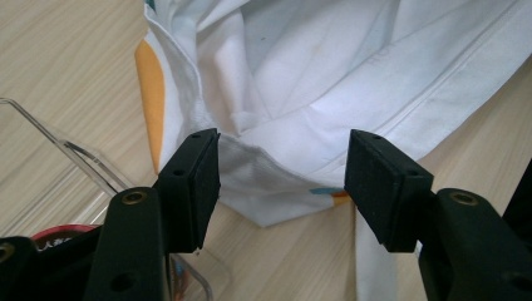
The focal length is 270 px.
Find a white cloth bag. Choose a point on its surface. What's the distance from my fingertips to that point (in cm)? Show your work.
Where the fingertips would meet: at (290, 155), depth: about 11.2 cm
White cloth bag: at (286, 72), depth: about 23.3 cm
Forward = object depth - fingertip depth = 23.3 - 11.2 = 12.1 cm
Right of the fingertips: about 0.8 cm
Down from the fingertips: about -6.9 cm
Straight-line distance = sqrt(forward^2 + right^2 + down^2) = sqrt(12.1^2 + 0.8^2 + (-6.9)^2) = 14.0 cm
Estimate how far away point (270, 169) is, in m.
0.122
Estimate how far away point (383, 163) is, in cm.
8.3
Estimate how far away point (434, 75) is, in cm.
19.8
